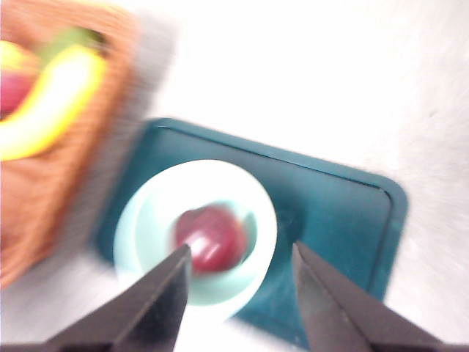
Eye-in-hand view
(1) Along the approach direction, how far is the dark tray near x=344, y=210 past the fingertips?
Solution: The dark tray near x=344, y=210 is 154 millimeters ahead.
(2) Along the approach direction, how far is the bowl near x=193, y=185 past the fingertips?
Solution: The bowl near x=193, y=185 is 153 millimeters ahead.
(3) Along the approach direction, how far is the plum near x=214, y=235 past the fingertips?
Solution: The plum near x=214, y=235 is 107 millimeters ahead.
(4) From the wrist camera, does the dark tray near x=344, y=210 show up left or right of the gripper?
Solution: Right.
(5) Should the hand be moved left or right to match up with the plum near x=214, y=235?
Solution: Left, I think.
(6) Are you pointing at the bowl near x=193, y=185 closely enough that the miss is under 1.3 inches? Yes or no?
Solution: No.
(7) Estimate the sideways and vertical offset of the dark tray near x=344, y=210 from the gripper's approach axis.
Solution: Move 90 millimeters right and 61 millimeters down.
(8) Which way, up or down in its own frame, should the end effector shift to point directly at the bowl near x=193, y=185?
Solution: The gripper should go down.
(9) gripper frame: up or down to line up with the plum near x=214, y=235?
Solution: Go down.
